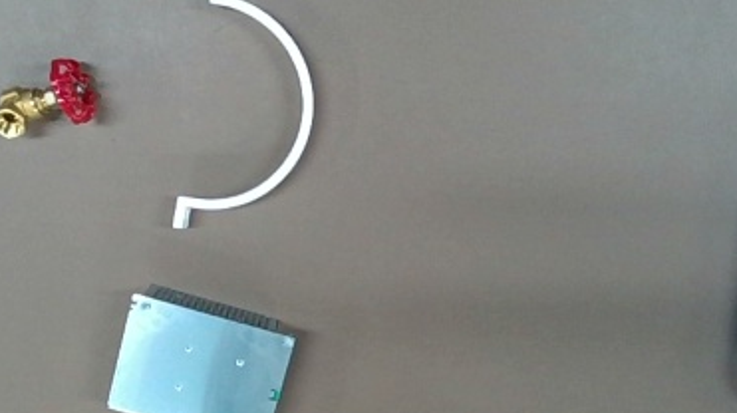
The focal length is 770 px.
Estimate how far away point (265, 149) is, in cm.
60.6
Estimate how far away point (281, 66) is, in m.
0.594
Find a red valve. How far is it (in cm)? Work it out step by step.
Position in the image: (72, 82)
Endpoints: (63, 61), (86, 120)
Size in pixels = √((86 − 63)² + (120 − 61)²) = 63 px
Physical size ≈ 4.6 cm
Distance = focal length × physical size / size in pixels = 770 × 4.6 / 63 = 56.2 cm
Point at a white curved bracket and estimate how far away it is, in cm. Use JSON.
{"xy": [185, 205], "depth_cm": 59.3}
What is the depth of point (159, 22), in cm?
59.3
